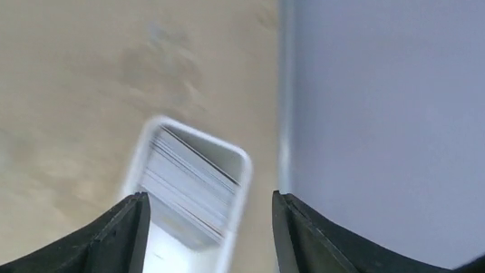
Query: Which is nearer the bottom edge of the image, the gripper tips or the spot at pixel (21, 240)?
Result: the spot at pixel (21, 240)
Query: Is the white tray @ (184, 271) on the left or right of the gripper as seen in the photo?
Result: left
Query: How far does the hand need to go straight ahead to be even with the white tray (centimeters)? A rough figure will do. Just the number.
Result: 8
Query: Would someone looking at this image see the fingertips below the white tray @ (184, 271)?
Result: no
